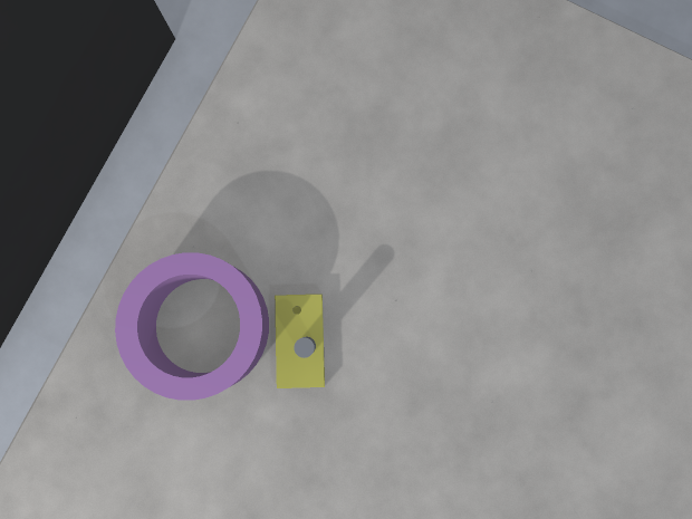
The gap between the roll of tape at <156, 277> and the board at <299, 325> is 6 millimetres.
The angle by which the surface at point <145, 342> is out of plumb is 1°.
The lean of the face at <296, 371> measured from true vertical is 90°.
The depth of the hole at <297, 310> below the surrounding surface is 6 millimetres.
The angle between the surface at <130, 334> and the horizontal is 0°.
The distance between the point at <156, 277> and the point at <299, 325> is 116 millimetres.
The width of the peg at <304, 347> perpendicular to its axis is 15 millimetres.
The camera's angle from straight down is 6°.
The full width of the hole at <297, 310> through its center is 7 millimetres.
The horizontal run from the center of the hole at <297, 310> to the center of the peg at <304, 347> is 29 millimetres.
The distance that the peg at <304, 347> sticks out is 39 millimetres.
